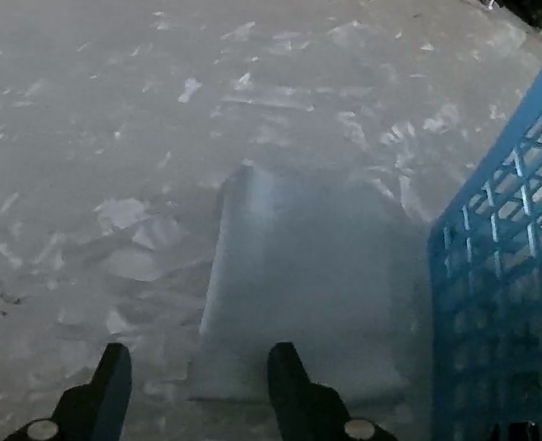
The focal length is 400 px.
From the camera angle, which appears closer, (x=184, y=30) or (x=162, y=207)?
(x=162, y=207)

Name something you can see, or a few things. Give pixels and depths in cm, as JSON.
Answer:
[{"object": "flat grey sheet", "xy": [303, 277], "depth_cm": 12.2}]

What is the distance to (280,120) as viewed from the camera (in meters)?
0.15

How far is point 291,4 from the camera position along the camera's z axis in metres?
0.20

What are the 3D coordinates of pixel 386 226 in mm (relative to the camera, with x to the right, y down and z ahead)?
(41, 2, 138)

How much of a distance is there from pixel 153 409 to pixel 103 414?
0.03m

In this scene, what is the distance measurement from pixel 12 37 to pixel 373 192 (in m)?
0.19

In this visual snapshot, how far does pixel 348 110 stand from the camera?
0.17m

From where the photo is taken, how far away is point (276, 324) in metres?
0.12

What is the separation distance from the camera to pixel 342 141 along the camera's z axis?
0.509 feet

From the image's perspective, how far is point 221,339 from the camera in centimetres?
11.1

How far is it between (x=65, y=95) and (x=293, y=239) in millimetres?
109

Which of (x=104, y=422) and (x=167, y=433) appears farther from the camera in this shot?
(x=167, y=433)

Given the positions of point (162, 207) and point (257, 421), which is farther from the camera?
point (162, 207)

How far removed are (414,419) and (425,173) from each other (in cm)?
9.6

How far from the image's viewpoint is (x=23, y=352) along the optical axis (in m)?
0.10

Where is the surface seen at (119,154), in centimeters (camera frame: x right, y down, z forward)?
(-5.4, -2.5, 13.5)

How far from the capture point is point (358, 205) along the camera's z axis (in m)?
0.14
